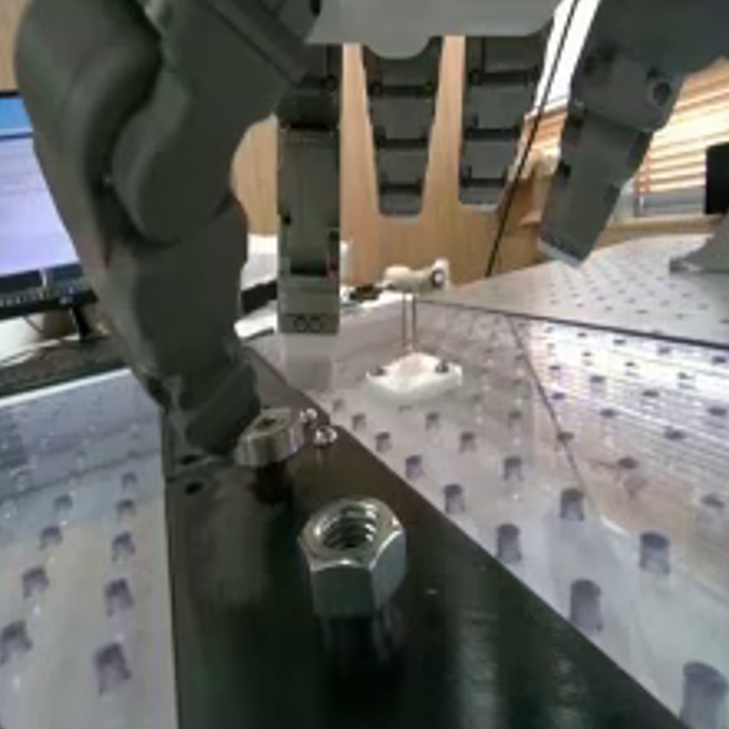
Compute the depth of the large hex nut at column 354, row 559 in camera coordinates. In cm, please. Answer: 7.9
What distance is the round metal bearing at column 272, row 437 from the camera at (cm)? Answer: 14.0
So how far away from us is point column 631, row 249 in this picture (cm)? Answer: 55.3
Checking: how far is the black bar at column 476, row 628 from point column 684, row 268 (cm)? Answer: 41.1
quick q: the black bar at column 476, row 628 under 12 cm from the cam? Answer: Yes.
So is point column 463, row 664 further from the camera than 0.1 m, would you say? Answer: No.
